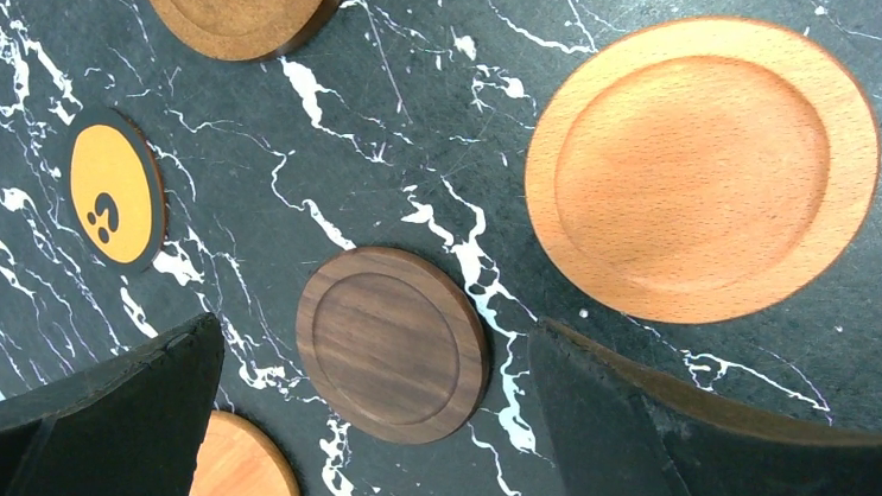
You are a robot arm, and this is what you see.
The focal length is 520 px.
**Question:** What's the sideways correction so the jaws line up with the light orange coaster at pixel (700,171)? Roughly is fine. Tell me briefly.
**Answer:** 9 cm to the right or so.

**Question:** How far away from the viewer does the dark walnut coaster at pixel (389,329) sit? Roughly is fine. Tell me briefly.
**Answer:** 21 cm from the camera.

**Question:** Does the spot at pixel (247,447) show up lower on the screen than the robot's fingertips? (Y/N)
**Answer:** Y.

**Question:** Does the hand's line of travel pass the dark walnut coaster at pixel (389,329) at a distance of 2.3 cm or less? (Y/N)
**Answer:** N

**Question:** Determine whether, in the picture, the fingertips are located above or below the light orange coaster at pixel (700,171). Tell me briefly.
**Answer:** The fingertips appear below the light orange coaster at pixel (700,171) in the picture.

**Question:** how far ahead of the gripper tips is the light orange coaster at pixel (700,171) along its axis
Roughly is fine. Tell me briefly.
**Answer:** I'd say 3 cm.

